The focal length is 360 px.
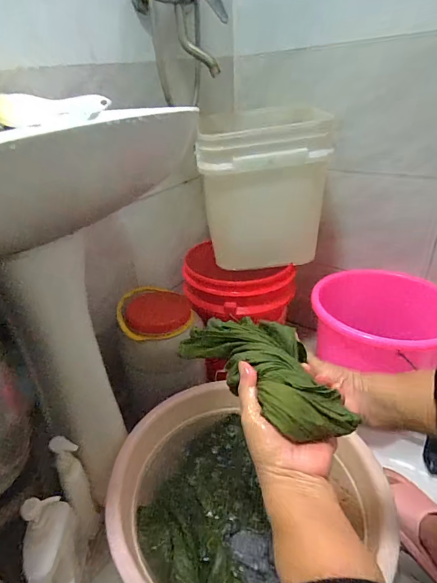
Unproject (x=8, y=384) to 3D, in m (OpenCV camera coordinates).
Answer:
(-0.278, 0.124, 0.457)

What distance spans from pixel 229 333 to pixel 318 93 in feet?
2.748

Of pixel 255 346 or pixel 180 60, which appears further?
pixel 180 60

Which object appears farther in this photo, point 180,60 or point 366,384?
point 180,60

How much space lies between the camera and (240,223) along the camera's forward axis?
0.934 metres

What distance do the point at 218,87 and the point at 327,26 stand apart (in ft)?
1.917

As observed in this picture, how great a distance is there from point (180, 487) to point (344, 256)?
0.811 m

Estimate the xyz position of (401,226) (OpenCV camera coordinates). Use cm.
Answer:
(48.1, -17.0, 100.8)

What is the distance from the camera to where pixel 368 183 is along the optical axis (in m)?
0.987

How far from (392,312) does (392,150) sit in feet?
1.320

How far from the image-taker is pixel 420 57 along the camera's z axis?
83.2 centimetres

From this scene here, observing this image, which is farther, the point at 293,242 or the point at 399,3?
the point at 399,3

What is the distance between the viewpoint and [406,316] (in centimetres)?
93.3

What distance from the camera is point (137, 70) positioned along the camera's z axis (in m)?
0.763

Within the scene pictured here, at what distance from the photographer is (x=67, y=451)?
62.7cm

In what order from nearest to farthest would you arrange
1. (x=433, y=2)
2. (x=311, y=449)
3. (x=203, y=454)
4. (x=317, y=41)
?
(x=311, y=449)
(x=203, y=454)
(x=433, y=2)
(x=317, y=41)

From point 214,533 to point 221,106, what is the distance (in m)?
1.076

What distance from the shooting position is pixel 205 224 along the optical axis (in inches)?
44.01

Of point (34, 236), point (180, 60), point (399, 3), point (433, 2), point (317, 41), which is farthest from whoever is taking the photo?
point (317, 41)

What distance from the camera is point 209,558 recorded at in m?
0.614

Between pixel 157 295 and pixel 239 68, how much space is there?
26.09 inches

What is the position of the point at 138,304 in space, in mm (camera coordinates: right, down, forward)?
(-197, 32, 866)

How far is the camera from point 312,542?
27.5 cm
